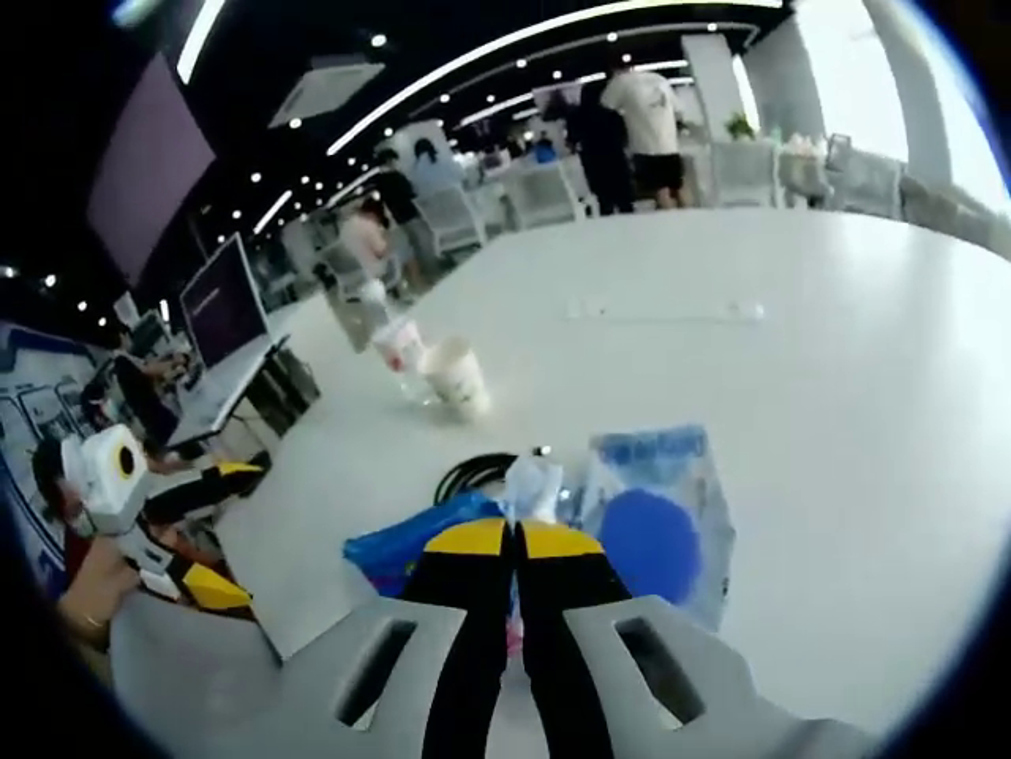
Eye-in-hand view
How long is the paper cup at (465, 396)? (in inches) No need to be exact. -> 4 in
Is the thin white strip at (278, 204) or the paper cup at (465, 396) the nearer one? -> the paper cup
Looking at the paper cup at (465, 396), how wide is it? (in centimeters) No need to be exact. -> 6 cm
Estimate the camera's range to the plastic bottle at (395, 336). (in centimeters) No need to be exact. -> 38 cm
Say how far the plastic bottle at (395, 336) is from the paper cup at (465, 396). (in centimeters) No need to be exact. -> 11 cm
